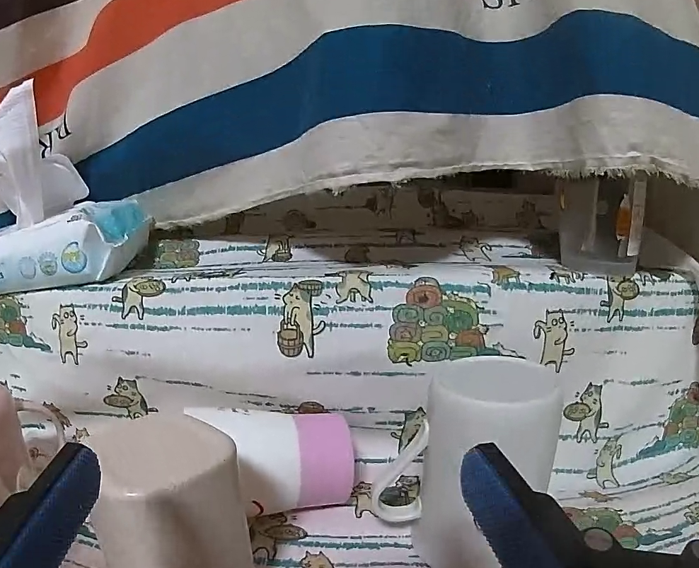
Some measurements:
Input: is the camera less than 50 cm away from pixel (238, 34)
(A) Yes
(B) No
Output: A
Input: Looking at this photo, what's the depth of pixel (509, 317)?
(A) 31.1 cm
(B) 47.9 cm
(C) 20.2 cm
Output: A
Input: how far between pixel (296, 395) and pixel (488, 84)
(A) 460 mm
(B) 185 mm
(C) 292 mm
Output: C
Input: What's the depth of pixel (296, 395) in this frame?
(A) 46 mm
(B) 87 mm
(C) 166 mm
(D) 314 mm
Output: D
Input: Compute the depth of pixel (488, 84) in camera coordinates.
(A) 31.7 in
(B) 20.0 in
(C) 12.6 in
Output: C
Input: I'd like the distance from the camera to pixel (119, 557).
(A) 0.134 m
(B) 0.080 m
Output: A
